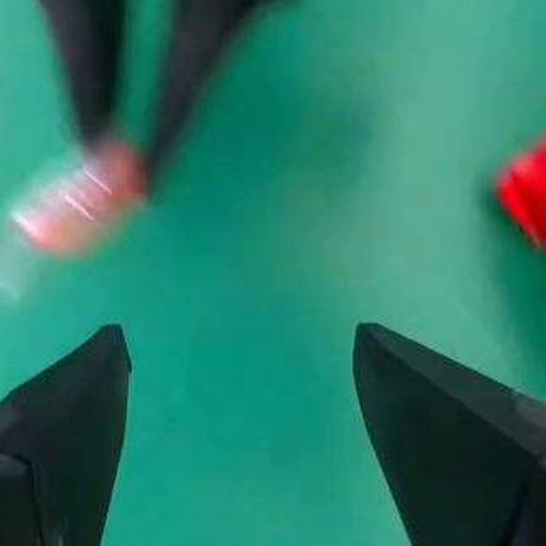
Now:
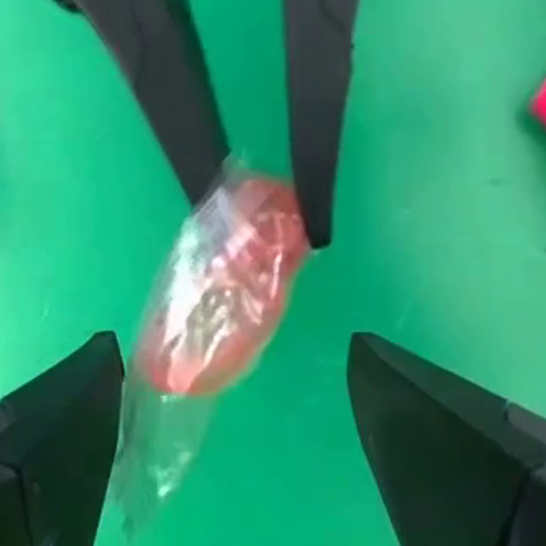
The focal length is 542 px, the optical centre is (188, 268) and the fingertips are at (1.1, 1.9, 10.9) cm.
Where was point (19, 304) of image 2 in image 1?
out of view
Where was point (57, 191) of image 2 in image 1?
[26, 165]
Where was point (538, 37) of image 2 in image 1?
[510, 123]
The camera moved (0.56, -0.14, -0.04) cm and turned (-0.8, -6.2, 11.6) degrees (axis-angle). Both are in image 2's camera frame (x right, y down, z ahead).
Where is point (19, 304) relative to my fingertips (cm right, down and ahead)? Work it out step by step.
Match in image 1: out of view, so can't triangulate
Depth ≈ 26.0 cm
Right of the camera = (x − centre x) × depth / focal length = (19 − 188) × 26.0 / 542 = -8.1 cm
Down from the camera = (y − centre y) × depth / focal length = (304 − 268) × 26.0 / 542 = 1.7 cm
Offset = (right, down, depth) − fingertips = (-8.1, 1.7, 26.0) − (1.1, 1.9, 10.9) = (-9.2, -0.2, 15.1) cm
Is that point where the fingertips would close? no
